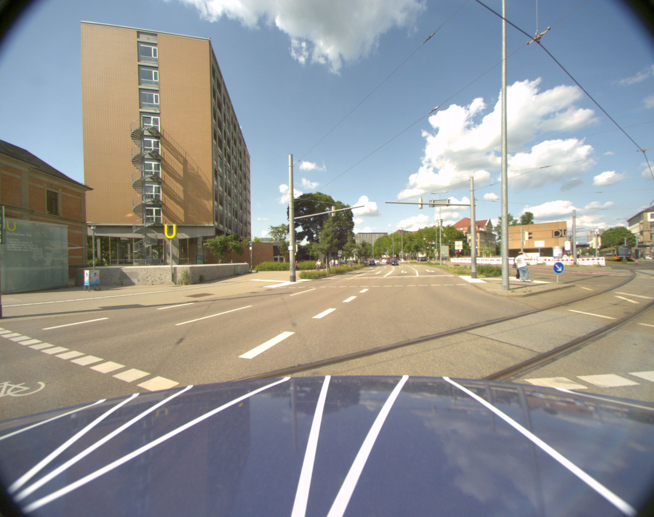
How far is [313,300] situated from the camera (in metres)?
10.7

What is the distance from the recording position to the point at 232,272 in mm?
24849

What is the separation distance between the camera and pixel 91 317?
8464 millimetres

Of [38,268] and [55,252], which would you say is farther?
[55,252]

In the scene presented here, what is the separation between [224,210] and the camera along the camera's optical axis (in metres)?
44.9

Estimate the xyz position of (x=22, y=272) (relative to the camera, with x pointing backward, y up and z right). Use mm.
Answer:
(-13219, -638, -17582)

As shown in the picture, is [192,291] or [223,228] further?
[223,228]

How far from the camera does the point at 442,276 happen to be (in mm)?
20832

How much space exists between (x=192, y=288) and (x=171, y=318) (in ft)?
29.6

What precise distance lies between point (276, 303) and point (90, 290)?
45.7ft

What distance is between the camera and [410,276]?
21606mm

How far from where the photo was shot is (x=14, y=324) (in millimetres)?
7509

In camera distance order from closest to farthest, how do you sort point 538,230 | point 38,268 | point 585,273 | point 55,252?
point 38,268 → point 55,252 → point 585,273 → point 538,230

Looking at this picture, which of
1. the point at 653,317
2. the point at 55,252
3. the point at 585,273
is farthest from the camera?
the point at 585,273

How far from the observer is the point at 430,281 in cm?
1646

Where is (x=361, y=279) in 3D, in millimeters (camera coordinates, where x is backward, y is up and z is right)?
(-20416, -1657, 2994)

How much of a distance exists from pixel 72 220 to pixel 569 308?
4113 centimetres

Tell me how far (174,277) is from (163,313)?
9.53 meters

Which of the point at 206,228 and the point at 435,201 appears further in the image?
the point at 206,228

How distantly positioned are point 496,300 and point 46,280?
969 inches

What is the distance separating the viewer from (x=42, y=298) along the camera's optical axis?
1174cm

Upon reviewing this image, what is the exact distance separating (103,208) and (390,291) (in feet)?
147

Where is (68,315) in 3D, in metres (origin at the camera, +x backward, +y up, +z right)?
(-8.54, -2.03, -9.66)
